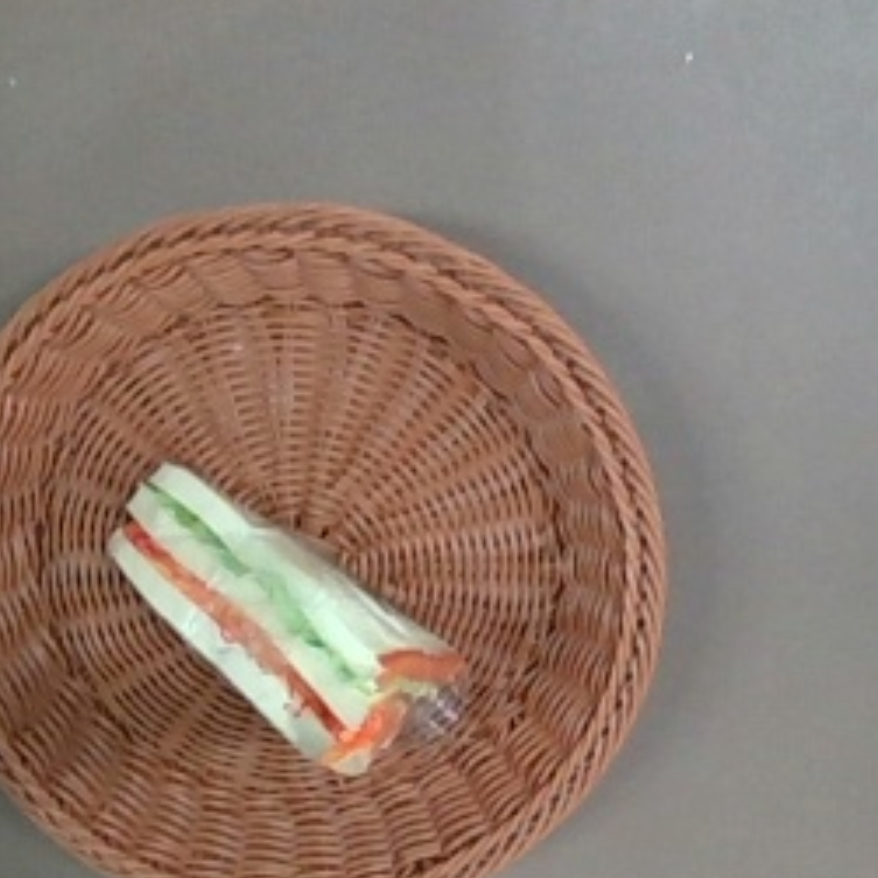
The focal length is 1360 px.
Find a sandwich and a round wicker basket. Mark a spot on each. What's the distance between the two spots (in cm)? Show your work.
Sandwich: pixel (285, 617), depth ≈ 49.0 cm
Round wicker basket: pixel (47, 764), depth ≈ 56.1 cm
Offset across the image ≈ 12.4 cm
Depth offset = 56.1 - 49.0 = 7.1 cm
Distance = sqrt(offset across the image^2 + depth offset^2) = sqrt(12.4^2 + 7.1^2) = 14.3 cm
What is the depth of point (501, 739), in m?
0.58
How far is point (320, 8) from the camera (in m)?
0.53
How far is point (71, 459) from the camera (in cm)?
55.9
